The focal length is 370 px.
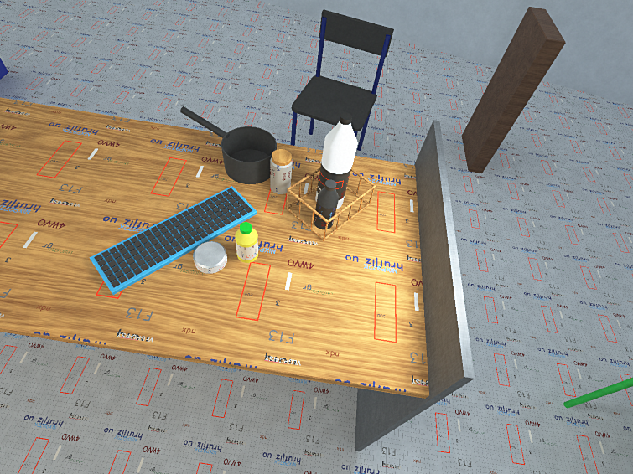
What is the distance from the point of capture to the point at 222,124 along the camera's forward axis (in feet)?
8.927

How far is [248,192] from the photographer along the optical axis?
1156 mm

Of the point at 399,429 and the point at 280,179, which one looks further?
the point at 399,429

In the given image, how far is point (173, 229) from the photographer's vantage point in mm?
1021

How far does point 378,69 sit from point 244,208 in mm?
1562

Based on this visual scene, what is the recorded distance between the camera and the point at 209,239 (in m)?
1.024

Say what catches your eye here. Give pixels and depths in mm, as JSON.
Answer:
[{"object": "pot", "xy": [243, 150], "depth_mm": 1261}, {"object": "jar", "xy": [281, 171], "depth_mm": 1078}, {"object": "bottle", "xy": [246, 243], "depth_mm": 934}]

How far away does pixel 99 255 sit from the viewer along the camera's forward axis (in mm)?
950

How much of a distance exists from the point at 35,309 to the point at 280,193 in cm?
69.0

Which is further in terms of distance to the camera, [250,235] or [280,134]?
[280,134]

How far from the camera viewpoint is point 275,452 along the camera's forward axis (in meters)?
1.524

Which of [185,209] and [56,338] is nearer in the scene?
[56,338]

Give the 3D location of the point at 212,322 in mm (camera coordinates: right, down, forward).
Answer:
(-251, 207, 894)

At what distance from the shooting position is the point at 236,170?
113.3 cm

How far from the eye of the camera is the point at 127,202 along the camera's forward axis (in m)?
1.081

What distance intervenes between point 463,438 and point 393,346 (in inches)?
41.62

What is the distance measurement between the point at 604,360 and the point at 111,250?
2.325 meters

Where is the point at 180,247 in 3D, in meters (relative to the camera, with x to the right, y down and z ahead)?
(-0.364, 0.028, 0.990)
